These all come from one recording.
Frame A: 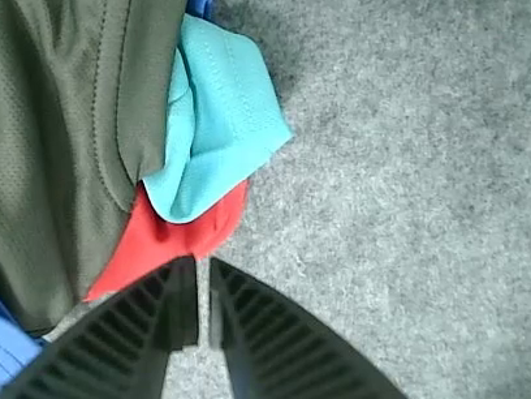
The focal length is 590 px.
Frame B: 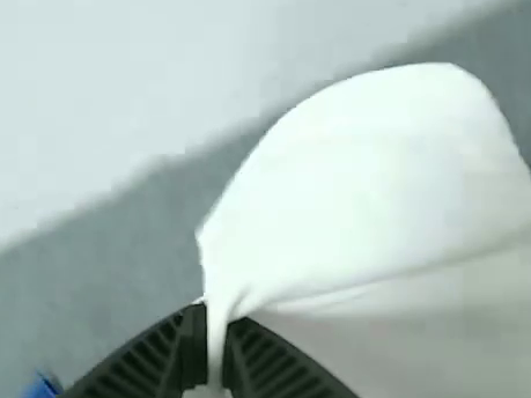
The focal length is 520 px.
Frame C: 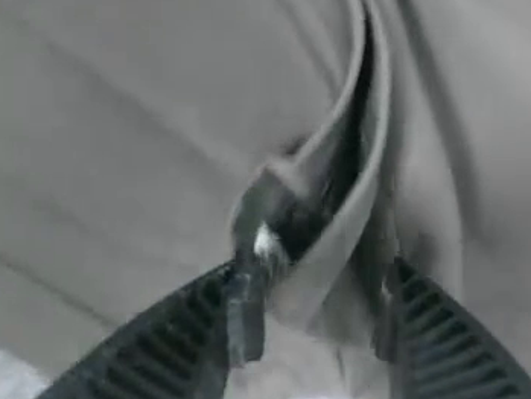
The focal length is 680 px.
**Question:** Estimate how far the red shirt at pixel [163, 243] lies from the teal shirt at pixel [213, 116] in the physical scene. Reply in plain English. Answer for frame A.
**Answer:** From the teal shirt at pixel [213, 116] to the red shirt at pixel [163, 243] it is 5 cm.

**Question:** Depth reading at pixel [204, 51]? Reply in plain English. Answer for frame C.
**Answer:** Pixel [204, 51] has a depth from the camera of 14 cm.

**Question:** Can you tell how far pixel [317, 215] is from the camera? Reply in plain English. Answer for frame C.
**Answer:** Along the camera's viewing axis, pixel [317, 215] is 15 cm out.

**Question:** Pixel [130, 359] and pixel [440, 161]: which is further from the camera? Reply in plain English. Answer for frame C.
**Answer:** Of pixel [130, 359] and pixel [440, 161], the more remote from the camera is pixel [440, 161].

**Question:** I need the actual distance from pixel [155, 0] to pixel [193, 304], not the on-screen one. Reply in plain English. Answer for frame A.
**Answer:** As the crow flies, pixel [155, 0] to pixel [193, 304] is 9 cm.

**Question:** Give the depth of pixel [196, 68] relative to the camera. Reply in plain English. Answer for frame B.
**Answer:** From where the picture was taken, pixel [196, 68] is about 47 cm away.

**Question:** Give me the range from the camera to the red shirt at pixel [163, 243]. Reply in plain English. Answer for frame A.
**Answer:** The red shirt at pixel [163, 243] has a depth from the camera of 21 cm.

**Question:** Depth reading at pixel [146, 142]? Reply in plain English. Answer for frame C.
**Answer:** From where the picture was taken, pixel [146, 142] is about 15 cm away.

